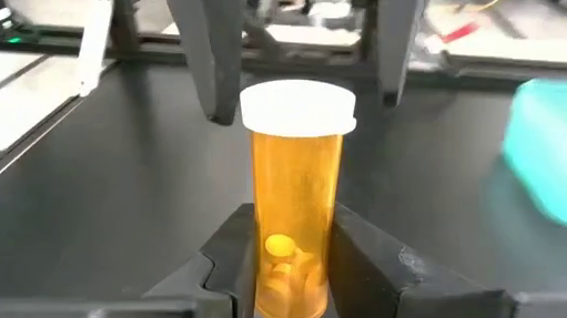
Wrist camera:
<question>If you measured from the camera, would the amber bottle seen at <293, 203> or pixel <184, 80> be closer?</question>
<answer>amber bottle seen at <293, 203></answer>
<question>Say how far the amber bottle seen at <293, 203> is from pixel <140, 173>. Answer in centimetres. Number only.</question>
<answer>27.7</answer>
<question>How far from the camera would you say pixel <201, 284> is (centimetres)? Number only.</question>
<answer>6.1</answer>
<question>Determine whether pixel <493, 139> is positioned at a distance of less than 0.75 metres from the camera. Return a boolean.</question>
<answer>true</answer>
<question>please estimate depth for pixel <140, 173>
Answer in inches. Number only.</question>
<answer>12.7</answer>
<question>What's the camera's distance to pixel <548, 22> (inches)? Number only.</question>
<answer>122.6</answer>
